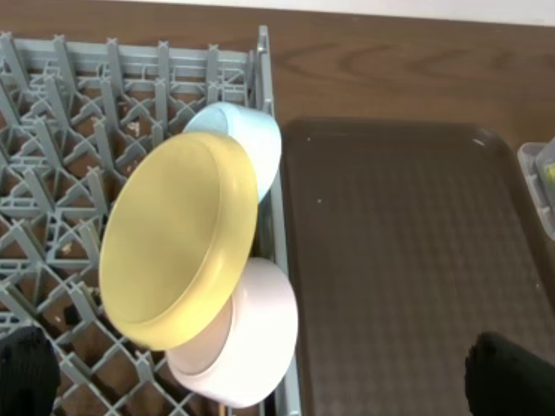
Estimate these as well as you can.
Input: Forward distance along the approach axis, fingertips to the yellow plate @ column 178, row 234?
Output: 9.3 in more.
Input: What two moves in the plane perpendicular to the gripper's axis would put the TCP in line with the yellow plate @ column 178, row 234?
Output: It's 2.4 in to the left and 4.8 in down.
